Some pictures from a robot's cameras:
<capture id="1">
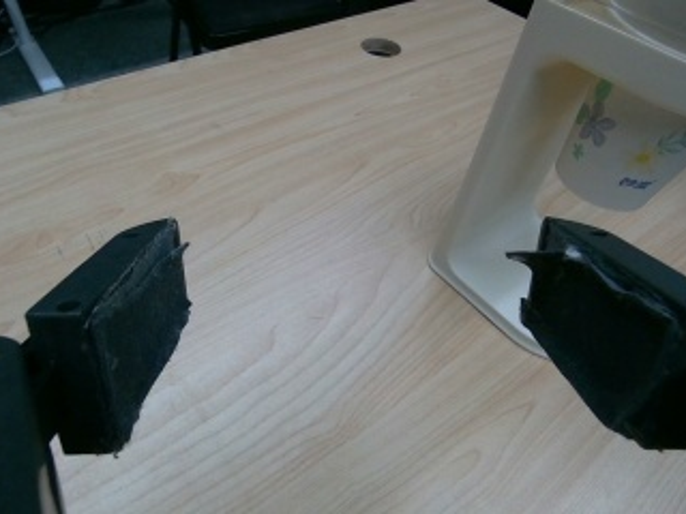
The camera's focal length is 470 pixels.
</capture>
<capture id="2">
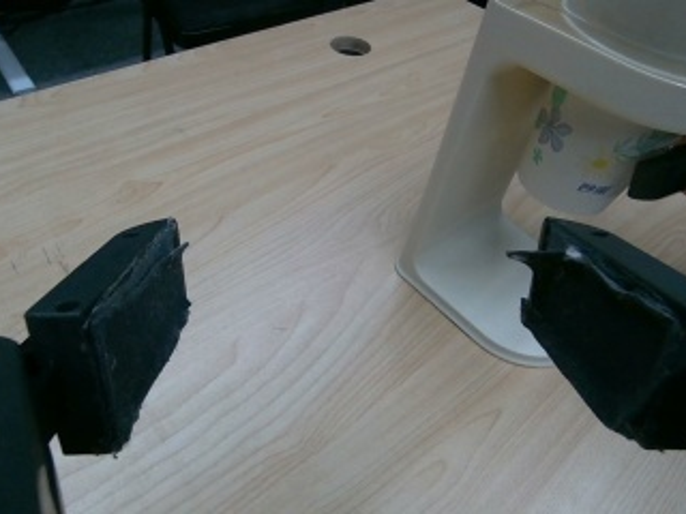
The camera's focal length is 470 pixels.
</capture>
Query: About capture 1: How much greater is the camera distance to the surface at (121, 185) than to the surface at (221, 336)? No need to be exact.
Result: 8 centimetres
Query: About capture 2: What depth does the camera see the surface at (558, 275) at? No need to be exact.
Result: 9 centimetres
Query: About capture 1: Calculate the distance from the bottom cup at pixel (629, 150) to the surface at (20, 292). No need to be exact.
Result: 36 centimetres
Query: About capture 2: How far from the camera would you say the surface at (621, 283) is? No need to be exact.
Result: 8 centimetres
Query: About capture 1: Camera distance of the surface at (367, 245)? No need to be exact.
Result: 35 centimetres
